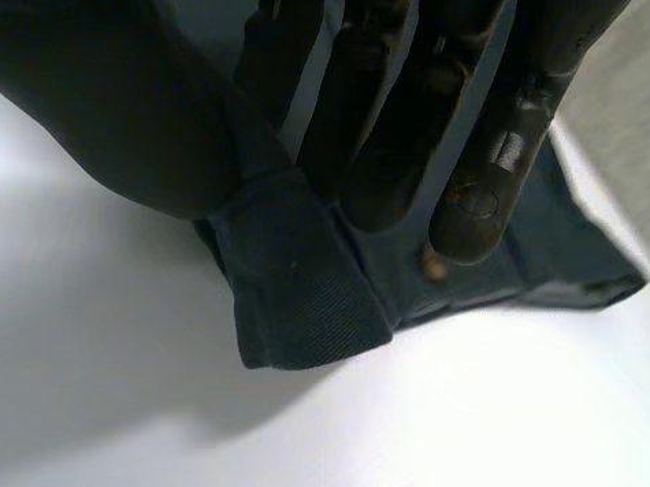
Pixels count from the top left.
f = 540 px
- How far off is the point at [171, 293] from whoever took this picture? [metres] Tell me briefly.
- About 0.166 metres.
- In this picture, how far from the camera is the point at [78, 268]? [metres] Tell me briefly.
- Roughly 0.150 metres from the viewpoint.
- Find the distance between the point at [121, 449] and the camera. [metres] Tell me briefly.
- Around 0.134 metres.
